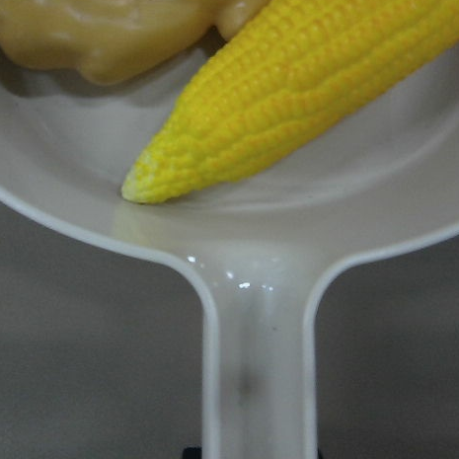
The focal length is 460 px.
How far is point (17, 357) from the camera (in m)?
0.20
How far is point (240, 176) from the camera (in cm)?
18.1
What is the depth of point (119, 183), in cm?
19.2
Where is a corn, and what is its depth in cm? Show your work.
Pixel: (324, 48)
Endpoints: (268, 4), (342, 116)
Apparent size = √((342 - 268)² + (116 - 4)²) = 134 px
Real size ≈ 4.9 cm
Depth = focal length · real size / apparent size = 460 · 4.9 / 134 = 16.8 cm
